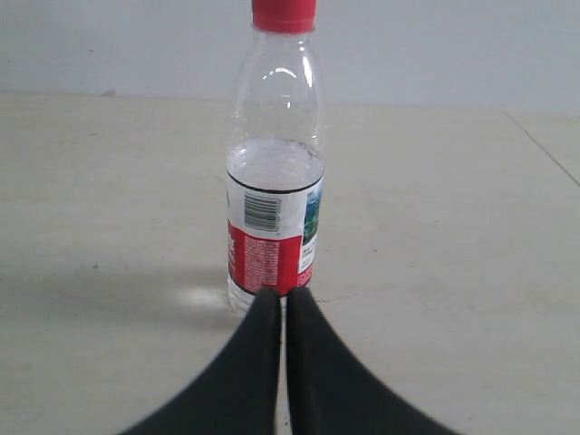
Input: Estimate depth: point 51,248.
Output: approximately 0.40 m
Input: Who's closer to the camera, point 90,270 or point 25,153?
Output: point 90,270
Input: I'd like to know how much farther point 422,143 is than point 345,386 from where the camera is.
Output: approximately 0.53 m
